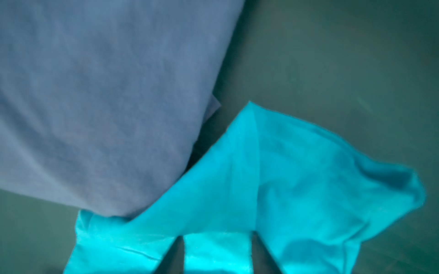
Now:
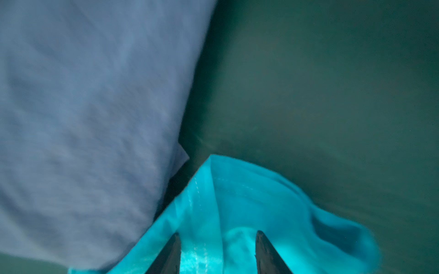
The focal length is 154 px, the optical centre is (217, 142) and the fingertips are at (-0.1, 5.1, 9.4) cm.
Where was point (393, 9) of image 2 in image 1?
out of view
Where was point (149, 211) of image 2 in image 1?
[185, 151]
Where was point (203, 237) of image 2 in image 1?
[242, 181]
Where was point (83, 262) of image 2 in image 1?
[108, 205]
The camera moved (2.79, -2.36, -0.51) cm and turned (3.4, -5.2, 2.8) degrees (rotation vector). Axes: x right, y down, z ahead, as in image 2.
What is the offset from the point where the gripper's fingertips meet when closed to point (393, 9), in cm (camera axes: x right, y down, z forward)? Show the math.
In image 1: out of view, so can't triangulate
Estimated depth ≈ 8.5 cm
Right of the camera ≈ 9.7 cm
Down from the camera ≈ -6.9 cm
From the fingertips = (right, down, depth) − fingertips = (9.7, -6.9, 8.5) − (-0.1, 5.1, 9.4) = (9.8, -12.0, -0.9) cm
If I closed now, would that point be between the fingertips? no
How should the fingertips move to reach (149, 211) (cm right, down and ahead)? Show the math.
In image 1: (185, 151)
Lens distortion: small
Corrected for the turn = (185, 151) rotated by (-3.4, 5.2, -2.8) degrees = (200, 161)
Disparity in x = 200 − 149 = 51 px
Pixels from centre = 200 − 217 = -17 px
Depth = (focal length × move right − pixels from centre × move ahead) ÷ disparity = (154 × 2.79 − (-17) × (-0.51)) ÷ 51 = (429.66 − 8.67) ÷ 51 = 420.99 ÷ 51 = 8.3 cm
Right of the camera ≈ -3.7 cm
Down from the camera ≈ 3.4 cm
From the fingertips = (right, down, depth) − fingertips = (-3.7, 3.4, 8.3) − (-0.1, 5.1, 9.4) = (-3.6, -1.7, -1.1) cm
If I closed now, would that point be between the fingertips? no
